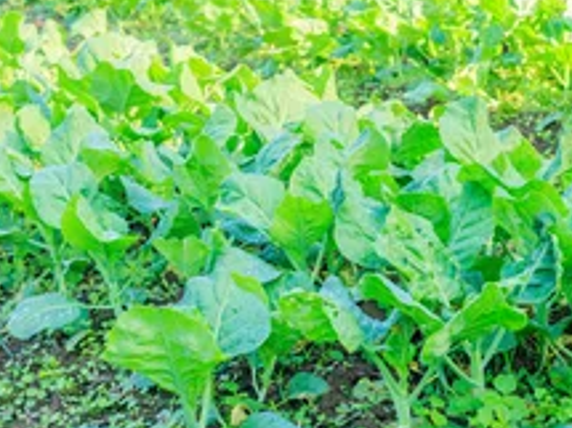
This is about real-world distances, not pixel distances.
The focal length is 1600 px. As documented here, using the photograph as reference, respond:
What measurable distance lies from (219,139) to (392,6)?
395cm

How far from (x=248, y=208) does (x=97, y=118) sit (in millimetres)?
1746

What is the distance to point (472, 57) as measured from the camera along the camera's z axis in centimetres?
756

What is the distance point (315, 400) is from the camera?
3.74 meters

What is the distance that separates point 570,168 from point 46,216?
4.51 ft

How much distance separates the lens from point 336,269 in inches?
167

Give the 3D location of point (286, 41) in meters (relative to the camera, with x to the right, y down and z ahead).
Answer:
(0.00, -0.87, 8.08)

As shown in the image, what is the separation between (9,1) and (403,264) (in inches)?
357

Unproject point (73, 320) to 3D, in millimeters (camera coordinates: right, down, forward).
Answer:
(-564, 284, 4342)

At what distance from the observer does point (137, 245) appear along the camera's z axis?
485cm

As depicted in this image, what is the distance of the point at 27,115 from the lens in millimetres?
5041

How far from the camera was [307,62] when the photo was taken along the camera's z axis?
8232 mm

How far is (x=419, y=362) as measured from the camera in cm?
365

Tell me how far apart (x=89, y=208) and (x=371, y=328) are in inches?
38.9

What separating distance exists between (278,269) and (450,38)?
392cm

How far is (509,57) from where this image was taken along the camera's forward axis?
7.31 m

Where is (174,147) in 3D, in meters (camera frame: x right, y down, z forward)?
(-0.35, -0.21, 5.07)

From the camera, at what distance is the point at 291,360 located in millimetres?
3912
